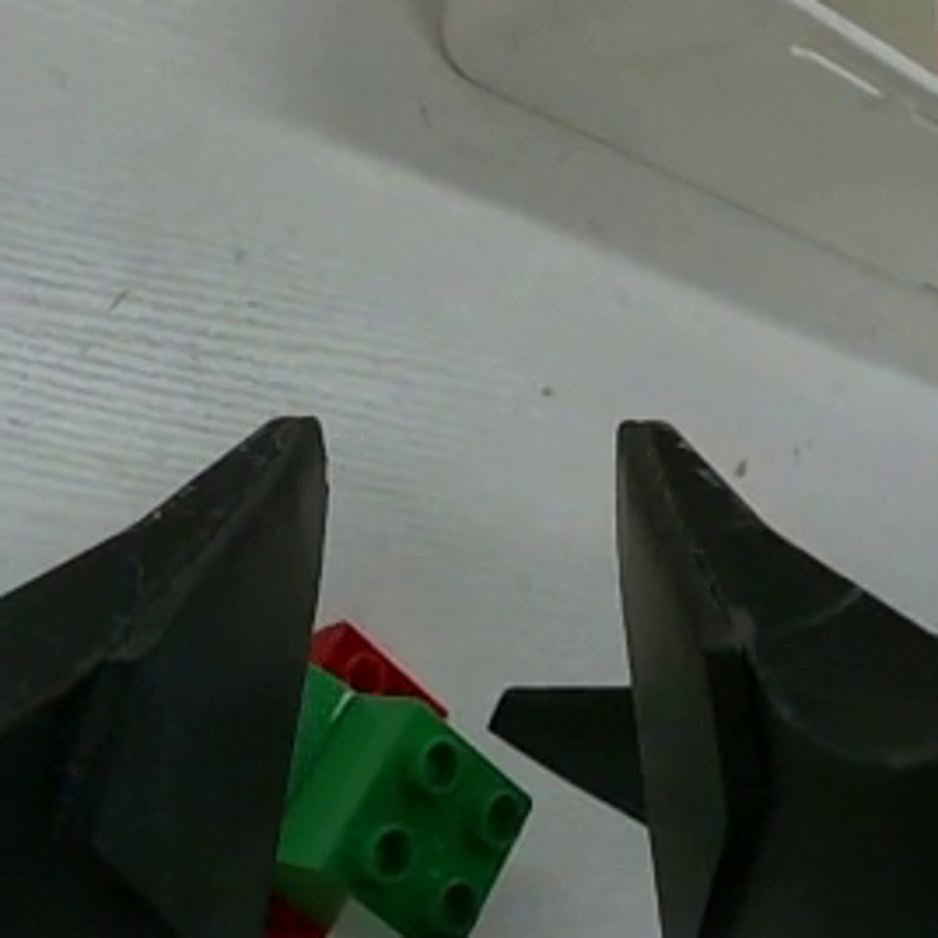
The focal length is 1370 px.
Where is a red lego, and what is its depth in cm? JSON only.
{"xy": [348, 656], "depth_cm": 26.3}
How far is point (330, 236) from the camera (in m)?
0.30
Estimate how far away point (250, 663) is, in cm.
10.6
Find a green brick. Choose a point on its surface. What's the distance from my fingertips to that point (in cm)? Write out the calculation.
Where the fingertips would meet: at (485, 438), depth ≈ 14.9 cm
Green brick: at (404, 820), depth ≈ 22.1 cm
Forward = object depth - fingertip depth = 22.1 - 14.9 = 7.2 cm
Right of the fingertips ≈ -1.6 cm
Down from the fingertips ≈ 7.0 cm
Total distance = √(forward² + right² + down²) = √(7.2² + (-1.6)² + 7.0²) = 10.2 cm
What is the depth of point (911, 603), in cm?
41.1
